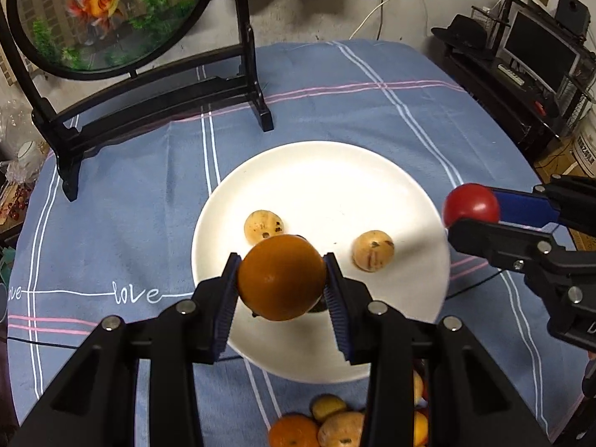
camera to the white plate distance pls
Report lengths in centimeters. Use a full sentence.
The z-distance from the camera to the white plate is 28.7 centimeters.

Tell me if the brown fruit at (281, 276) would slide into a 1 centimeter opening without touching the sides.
no

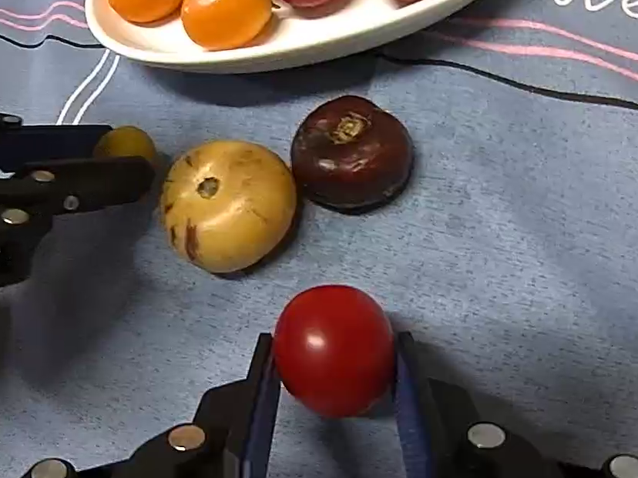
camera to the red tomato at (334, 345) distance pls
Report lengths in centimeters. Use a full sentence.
The z-distance from the camera to the red tomato at (334, 345) is 10.2 centimeters.

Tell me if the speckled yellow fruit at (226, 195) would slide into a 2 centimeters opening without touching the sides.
no

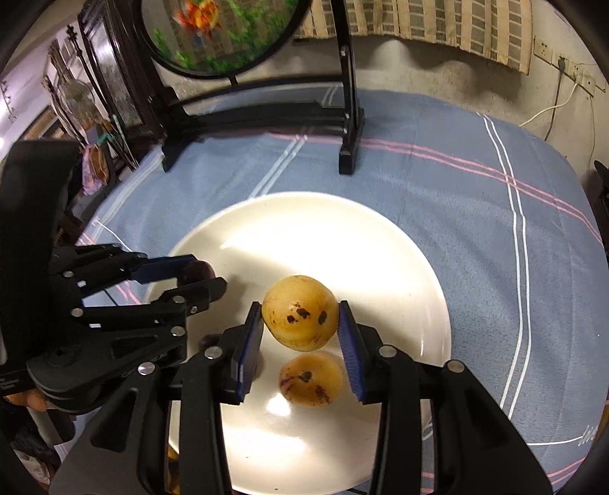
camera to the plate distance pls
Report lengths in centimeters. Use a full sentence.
The z-distance from the camera to the plate is 12.4 centimeters.

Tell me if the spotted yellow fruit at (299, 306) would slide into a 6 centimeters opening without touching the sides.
yes

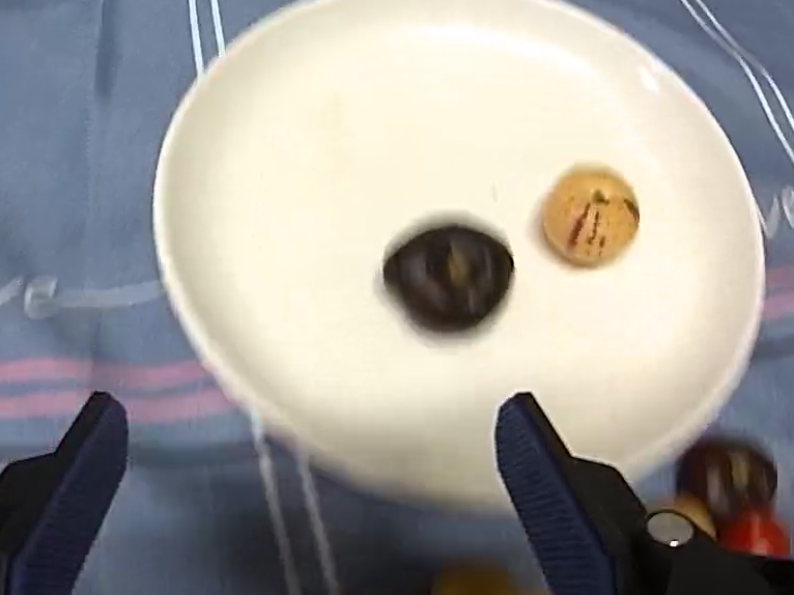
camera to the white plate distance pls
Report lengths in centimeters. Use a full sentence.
The z-distance from the camera to the white plate is 29.4 centimeters.

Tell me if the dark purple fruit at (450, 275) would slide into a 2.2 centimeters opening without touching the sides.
no

